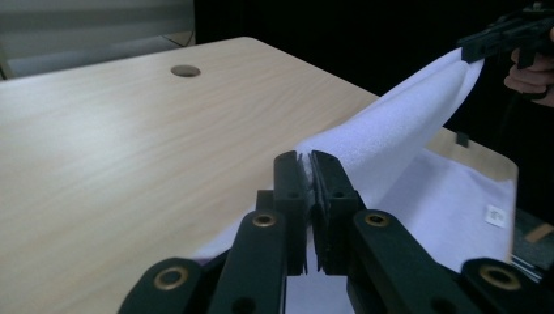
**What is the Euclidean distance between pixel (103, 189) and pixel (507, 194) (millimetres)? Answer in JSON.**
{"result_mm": 498}

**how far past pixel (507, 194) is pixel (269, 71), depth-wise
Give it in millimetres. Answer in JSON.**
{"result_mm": 167}

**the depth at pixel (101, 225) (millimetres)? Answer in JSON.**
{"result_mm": 244}

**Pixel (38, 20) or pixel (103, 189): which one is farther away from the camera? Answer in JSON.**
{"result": "pixel (38, 20)"}

